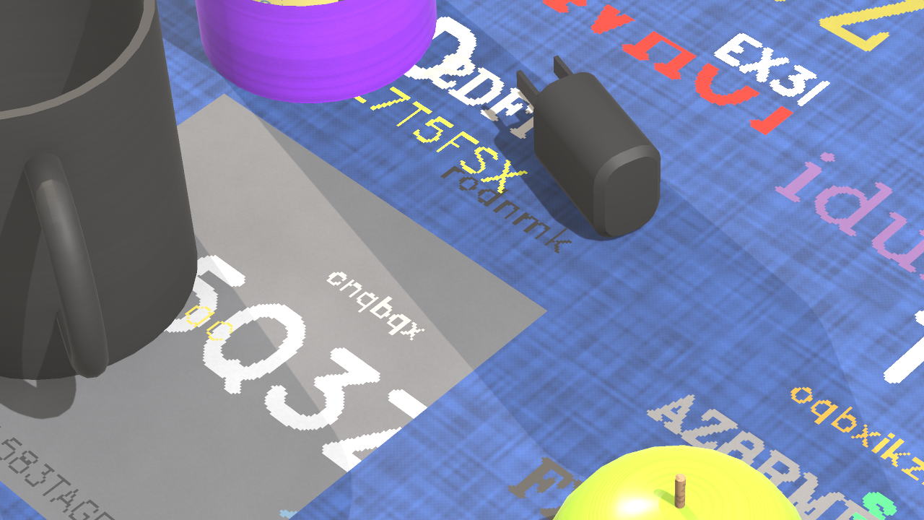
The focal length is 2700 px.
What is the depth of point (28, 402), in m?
0.759
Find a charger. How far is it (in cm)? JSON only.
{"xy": [594, 151], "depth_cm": 77.4}
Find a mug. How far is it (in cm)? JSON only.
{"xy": [89, 184], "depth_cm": 71.9}
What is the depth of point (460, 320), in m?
0.774
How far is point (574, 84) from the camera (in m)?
0.791
